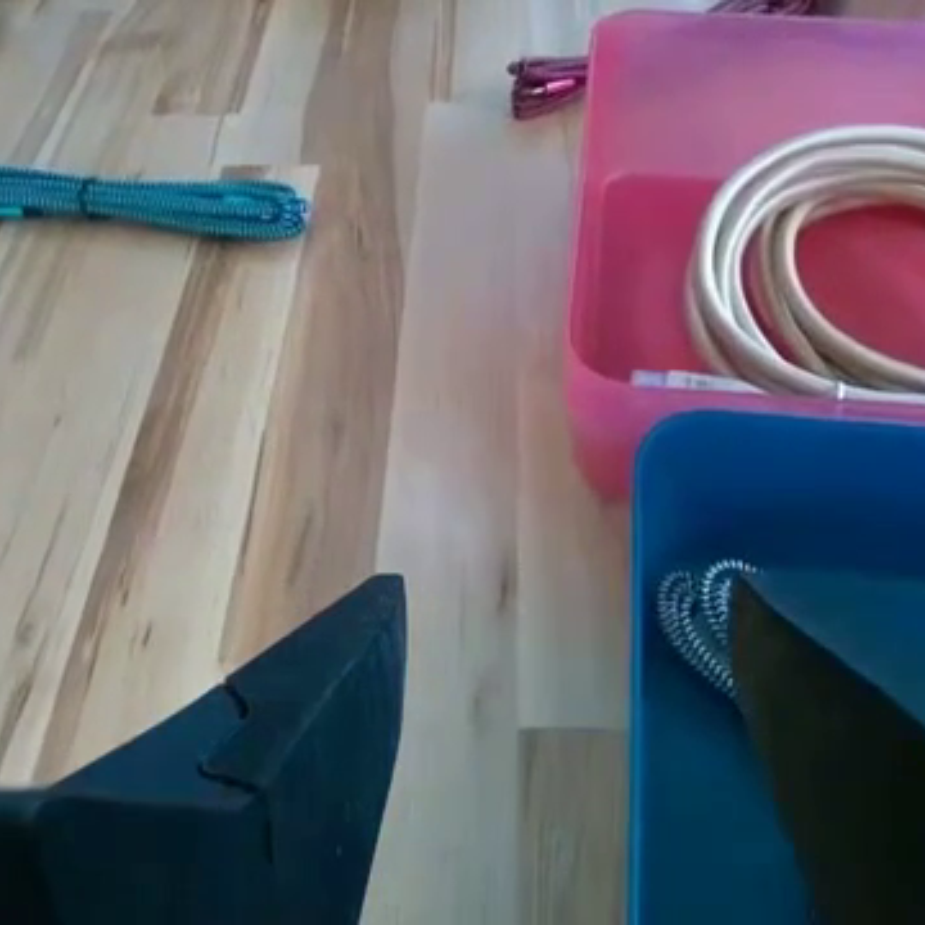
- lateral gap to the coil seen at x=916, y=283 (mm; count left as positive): -150
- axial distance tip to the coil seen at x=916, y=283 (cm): 23.3
